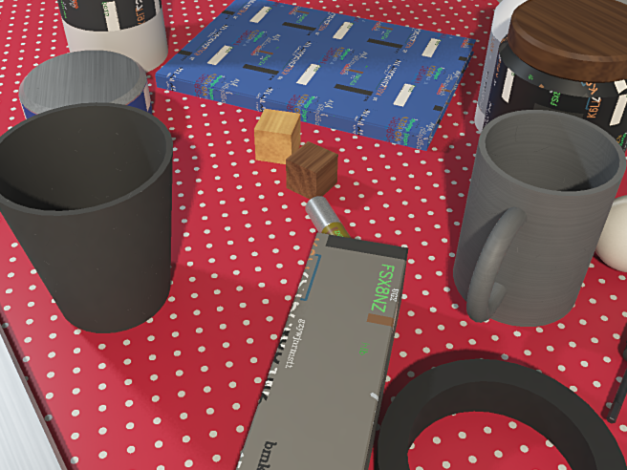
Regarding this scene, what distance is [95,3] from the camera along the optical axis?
508mm

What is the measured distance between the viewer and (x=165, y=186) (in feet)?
1.08

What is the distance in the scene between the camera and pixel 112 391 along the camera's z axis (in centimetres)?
34.6

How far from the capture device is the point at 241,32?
582 millimetres

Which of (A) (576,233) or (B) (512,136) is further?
(B) (512,136)

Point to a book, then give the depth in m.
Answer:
[324, 69], 0.541 m

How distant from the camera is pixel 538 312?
0.37 meters

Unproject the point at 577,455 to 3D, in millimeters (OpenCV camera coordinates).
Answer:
(113, 94, 311)

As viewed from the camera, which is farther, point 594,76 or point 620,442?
point 594,76

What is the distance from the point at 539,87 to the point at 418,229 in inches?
4.34

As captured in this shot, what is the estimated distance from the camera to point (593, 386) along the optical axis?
0.35 metres

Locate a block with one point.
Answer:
(312,170)

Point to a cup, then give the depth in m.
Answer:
(100, 244), 0.317 m

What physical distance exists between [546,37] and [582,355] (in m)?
0.16

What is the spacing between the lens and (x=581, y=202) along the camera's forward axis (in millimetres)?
319

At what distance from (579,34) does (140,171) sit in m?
0.23

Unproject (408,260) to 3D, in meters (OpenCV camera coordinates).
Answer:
(0.054, 0.014, 0.411)

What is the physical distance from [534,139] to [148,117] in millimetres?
196

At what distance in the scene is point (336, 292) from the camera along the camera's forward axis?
33.9 centimetres

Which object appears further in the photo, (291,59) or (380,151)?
(291,59)
